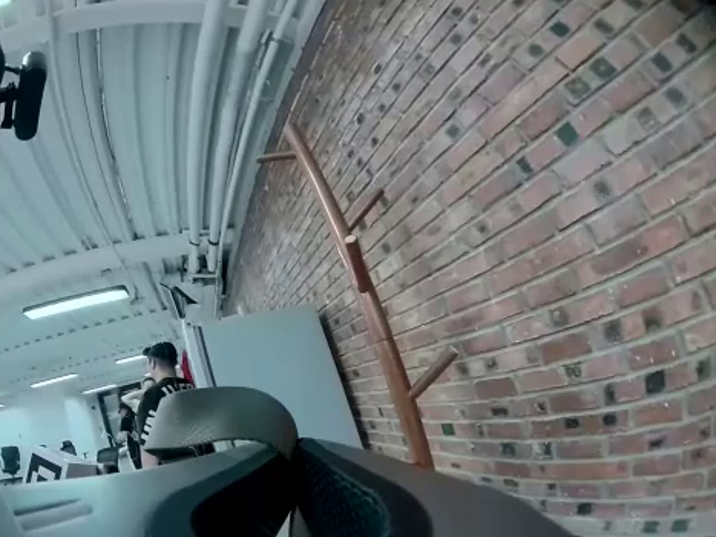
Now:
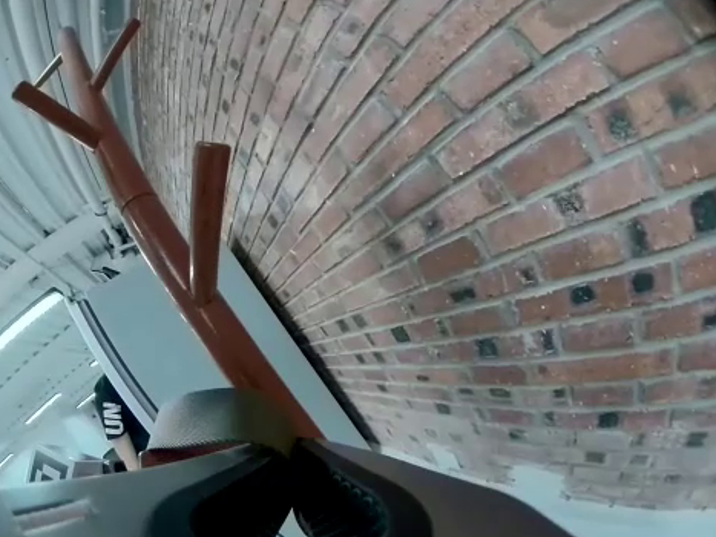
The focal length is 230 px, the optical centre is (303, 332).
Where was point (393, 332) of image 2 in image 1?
[442, 426]
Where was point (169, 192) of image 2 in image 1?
[266, 253]
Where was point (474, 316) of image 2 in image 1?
[503, 426]
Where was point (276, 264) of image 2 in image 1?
[358, 349]
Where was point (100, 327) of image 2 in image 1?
[206, 356]
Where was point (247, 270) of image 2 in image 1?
[329, 343]
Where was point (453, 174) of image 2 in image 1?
[512, 340]
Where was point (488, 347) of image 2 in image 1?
[508, 449]
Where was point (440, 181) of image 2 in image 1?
[503, 342]
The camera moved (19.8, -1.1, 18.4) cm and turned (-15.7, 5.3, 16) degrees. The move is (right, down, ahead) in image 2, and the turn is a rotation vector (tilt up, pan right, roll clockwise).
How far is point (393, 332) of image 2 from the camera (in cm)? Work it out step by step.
In image 1: (442, 426)
Lens distortion: too large to triangulate
Depth by eye ≈ 50.6 cm
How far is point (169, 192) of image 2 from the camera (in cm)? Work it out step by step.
In image 1: (266, 253)
Lens distortion: too large to triangulate
Depth by eye ≈ 111.0 cm
